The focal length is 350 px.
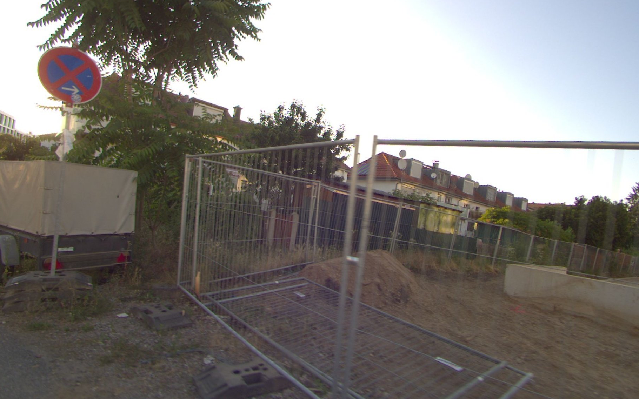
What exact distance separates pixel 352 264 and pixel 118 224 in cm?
410

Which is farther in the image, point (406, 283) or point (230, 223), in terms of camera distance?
point (230, 223)

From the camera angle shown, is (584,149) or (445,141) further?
(445,141)

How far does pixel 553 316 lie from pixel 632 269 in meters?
41.0

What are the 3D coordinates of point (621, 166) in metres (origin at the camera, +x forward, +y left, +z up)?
(1.56, -1.36, 0.14)

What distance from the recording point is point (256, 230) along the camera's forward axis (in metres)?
8.74

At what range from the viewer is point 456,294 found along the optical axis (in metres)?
8.43

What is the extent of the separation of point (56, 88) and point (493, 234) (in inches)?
864

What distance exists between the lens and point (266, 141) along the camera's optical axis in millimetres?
12100

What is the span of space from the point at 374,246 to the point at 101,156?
8.26 metres

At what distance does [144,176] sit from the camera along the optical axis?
5.60 m

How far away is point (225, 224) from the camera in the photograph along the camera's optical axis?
8.42 metres

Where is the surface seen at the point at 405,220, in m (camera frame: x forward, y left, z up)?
(12.99, -3.24, -0.75)

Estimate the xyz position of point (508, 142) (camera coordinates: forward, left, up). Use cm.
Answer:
(181, -99, 28)

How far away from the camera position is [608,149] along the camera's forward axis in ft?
5.19

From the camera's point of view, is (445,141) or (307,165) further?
(307,165)

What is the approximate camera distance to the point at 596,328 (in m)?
6.91

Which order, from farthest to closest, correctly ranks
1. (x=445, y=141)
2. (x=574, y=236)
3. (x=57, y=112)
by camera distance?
(x=574, y=236), (x=57, y=112), (x=445, y=141)

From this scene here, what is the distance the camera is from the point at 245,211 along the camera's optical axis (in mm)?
8509

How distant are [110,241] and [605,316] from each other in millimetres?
9383

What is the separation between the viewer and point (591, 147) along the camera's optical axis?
1619 mm

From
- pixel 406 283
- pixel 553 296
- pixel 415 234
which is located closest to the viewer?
pixel 406 283

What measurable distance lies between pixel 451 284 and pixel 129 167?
8411 millimetres
